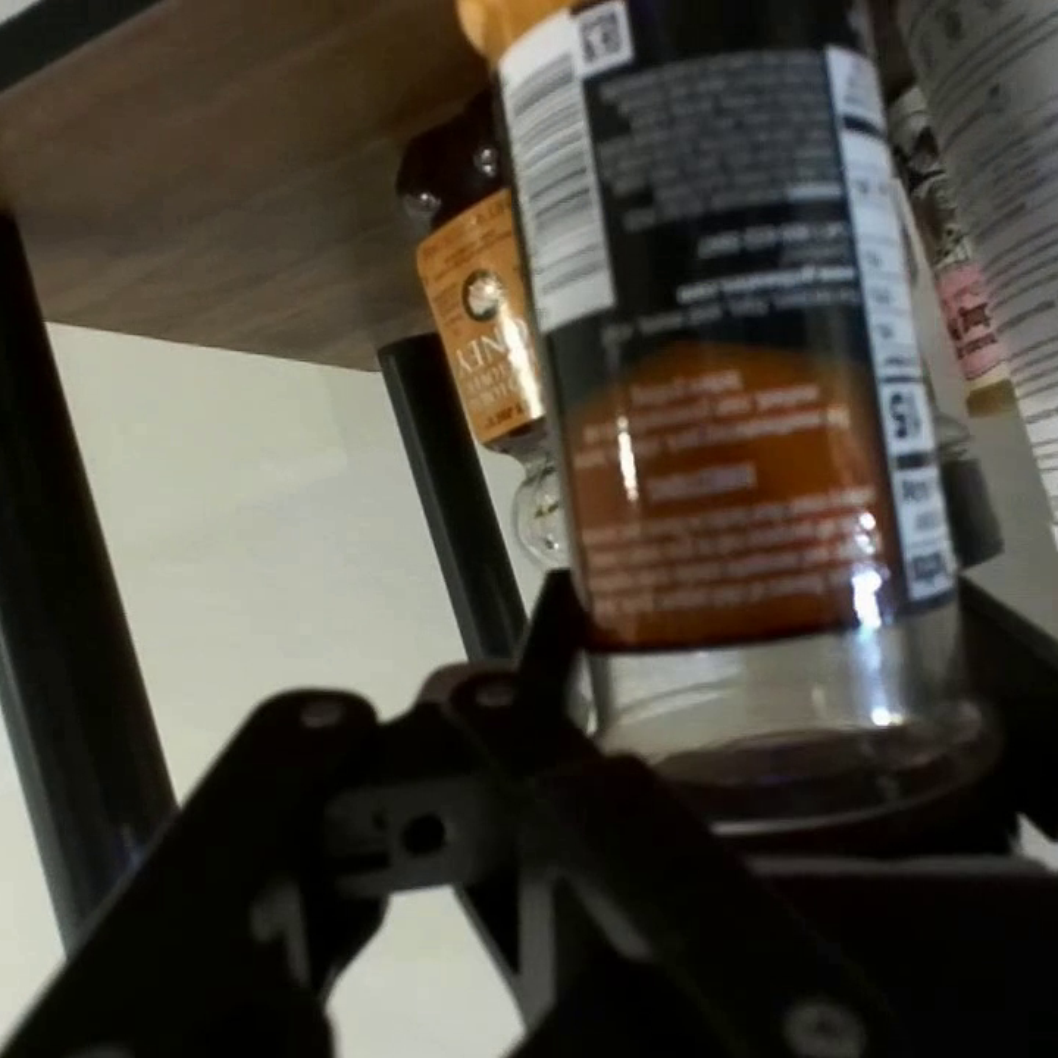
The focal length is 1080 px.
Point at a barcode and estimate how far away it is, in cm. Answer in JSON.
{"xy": [548, 122], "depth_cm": 13.2}
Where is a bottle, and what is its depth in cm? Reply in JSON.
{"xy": [764, 560], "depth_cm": 12.6}
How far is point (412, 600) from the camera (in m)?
0.639
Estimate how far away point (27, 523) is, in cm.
23.6
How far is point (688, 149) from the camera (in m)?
0.125
